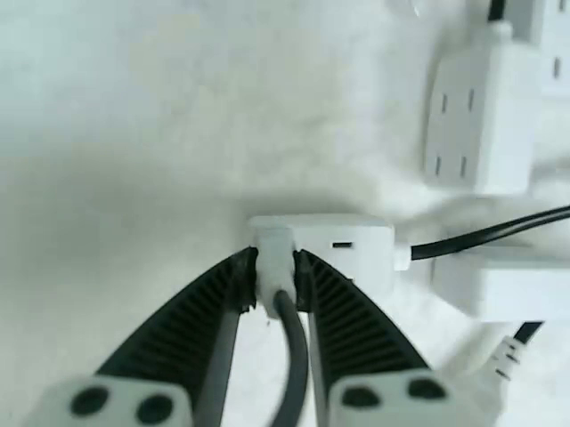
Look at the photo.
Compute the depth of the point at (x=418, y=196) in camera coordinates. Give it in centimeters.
about 16.4 centimeters
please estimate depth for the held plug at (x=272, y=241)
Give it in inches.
about 5.2 inches
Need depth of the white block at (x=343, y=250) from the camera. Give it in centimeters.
about 15.7 centimeters
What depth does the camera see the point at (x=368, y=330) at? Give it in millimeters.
about 96 millimeters
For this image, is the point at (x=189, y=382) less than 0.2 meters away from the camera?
yes
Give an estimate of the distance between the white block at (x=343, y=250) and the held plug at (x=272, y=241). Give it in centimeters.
about 3.7 centimeters
